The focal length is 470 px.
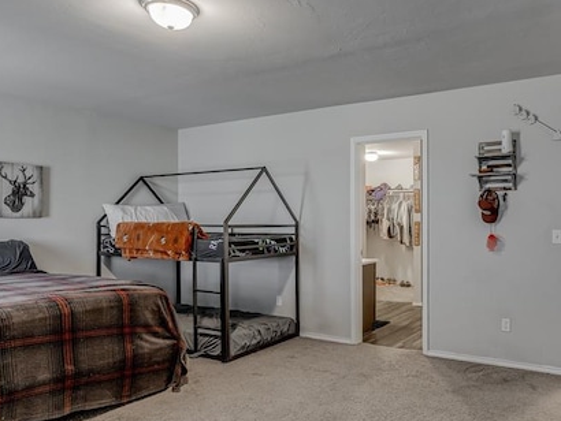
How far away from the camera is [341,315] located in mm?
4627

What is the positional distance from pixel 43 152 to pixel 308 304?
9.56 feet

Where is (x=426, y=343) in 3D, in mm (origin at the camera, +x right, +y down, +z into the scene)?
(1281, 1171, 4016)

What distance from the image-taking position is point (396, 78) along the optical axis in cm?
364

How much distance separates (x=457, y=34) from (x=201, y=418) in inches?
108

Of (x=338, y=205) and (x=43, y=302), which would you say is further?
(x=338, y=205)

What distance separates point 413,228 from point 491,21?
465 cm

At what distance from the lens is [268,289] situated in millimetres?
5181

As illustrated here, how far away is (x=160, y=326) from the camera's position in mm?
3387

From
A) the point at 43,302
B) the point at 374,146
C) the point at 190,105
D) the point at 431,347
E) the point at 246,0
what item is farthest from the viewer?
the point at 374,146

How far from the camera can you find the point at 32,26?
292 centimetres

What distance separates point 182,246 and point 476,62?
2747mm

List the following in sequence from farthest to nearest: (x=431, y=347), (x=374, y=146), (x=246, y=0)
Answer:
(x=374, y=146) → (x=431, y=347) → (x=246, y=0)

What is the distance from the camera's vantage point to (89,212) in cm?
513

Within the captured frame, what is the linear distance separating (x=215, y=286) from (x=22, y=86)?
2.74 metres

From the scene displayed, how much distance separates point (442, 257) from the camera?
3951mm

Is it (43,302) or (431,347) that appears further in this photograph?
(431,347)

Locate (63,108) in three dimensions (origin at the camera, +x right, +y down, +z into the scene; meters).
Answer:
(-2.08, -0.99, 4.94)

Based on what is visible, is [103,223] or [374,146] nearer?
[103,223]

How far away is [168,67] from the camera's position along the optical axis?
3.59m

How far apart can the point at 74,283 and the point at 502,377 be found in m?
3.15

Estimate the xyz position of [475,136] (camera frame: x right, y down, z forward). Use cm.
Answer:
(164, -63, 380)

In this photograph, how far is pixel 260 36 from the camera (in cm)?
291
